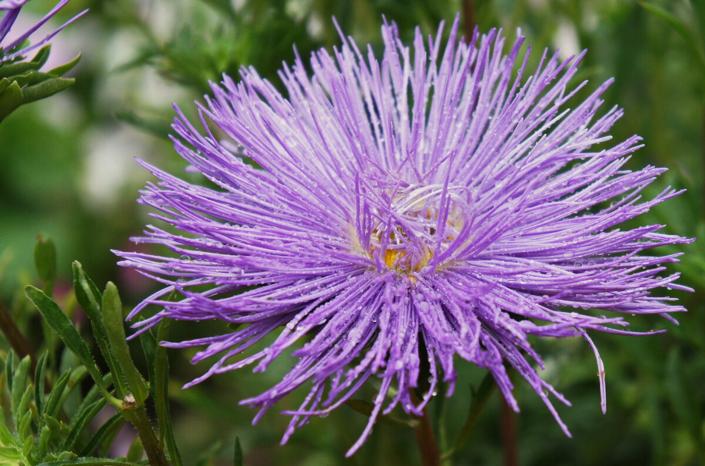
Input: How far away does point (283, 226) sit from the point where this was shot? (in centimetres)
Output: 20.5
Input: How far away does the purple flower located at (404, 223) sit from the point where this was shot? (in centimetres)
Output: 20.7
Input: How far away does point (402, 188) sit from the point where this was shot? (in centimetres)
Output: 22.7
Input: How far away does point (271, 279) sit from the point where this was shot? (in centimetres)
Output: 19.4
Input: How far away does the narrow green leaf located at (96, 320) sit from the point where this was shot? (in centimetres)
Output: 19.0
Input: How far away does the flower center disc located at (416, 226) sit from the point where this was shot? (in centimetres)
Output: 21.8
